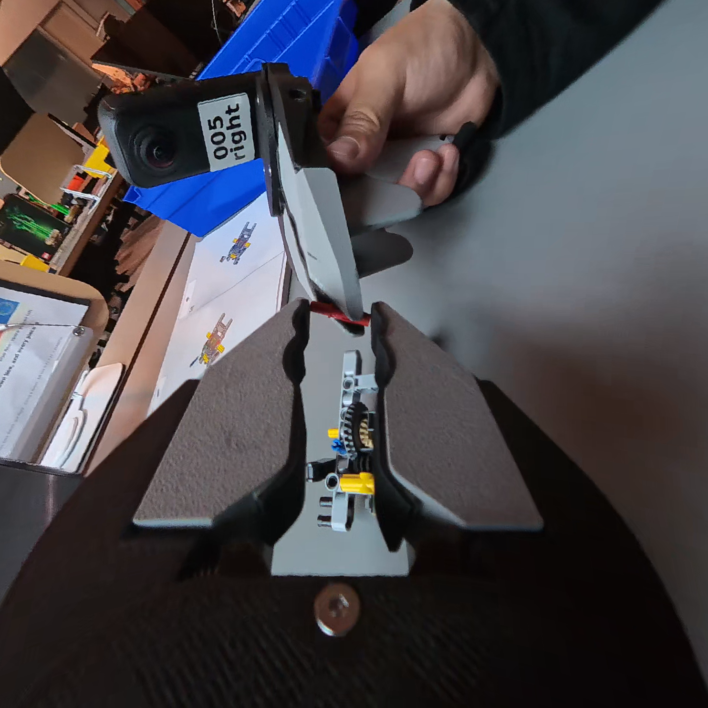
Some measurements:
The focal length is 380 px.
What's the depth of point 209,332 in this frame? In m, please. 0.372 m
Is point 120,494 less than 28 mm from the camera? No
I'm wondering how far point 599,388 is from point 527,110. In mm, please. 166 mm
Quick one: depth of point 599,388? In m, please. 0.145 m
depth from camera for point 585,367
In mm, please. 151 mm
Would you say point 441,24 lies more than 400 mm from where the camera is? No
